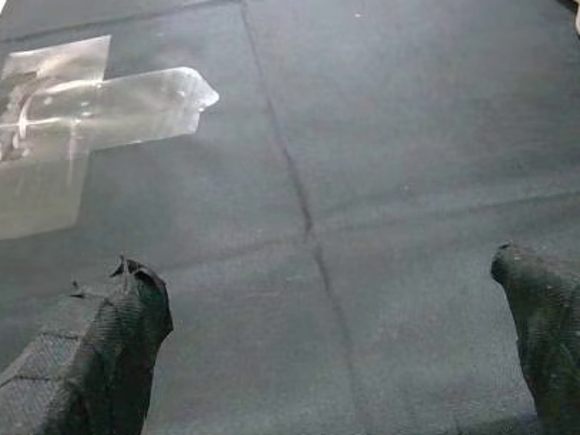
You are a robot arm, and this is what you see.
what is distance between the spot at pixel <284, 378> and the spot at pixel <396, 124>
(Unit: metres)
0.124 metres
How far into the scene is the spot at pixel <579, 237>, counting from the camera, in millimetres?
186 millimetres
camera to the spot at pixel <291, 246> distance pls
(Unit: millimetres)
197 millimetres
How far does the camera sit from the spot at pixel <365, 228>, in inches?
7.9 inches
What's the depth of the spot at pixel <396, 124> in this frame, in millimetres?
240 millimetres
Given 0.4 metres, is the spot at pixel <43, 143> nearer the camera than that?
yes
